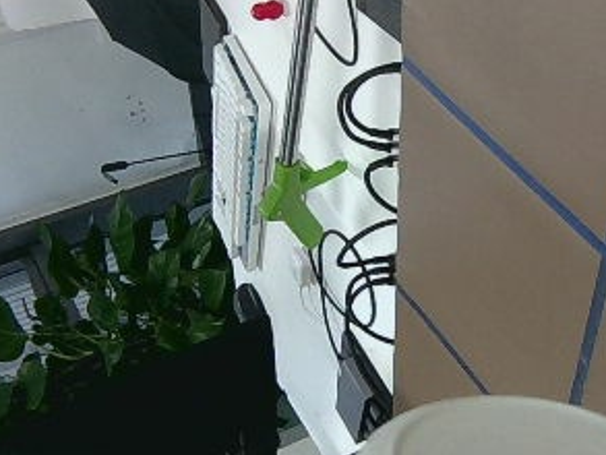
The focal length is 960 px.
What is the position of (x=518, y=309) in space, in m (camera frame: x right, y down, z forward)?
(0.154, 0.059, 0.682)

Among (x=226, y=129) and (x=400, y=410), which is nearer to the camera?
(x=400, y=410)

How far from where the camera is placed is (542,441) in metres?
0.15

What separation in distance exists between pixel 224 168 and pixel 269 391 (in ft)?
1.39

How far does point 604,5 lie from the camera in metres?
0.48

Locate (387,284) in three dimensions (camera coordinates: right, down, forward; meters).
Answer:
(0.086, 0.058, 0.974)

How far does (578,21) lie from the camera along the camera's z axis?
1.667 feet

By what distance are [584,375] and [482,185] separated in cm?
14.8

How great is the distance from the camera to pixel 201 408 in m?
1.12

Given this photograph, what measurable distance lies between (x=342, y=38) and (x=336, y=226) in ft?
0.93

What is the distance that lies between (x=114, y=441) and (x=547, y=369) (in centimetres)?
56.7

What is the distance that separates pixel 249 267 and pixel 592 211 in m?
1.08

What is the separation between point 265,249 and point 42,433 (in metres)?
0.59

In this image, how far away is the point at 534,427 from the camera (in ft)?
0.50

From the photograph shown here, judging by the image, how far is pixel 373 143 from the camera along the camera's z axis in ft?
2.83

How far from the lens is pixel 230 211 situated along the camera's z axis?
1521mm

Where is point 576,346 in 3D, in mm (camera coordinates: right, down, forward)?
(181, 80, 626)

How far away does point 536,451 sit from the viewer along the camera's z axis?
148mm

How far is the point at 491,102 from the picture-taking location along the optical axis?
618 mm
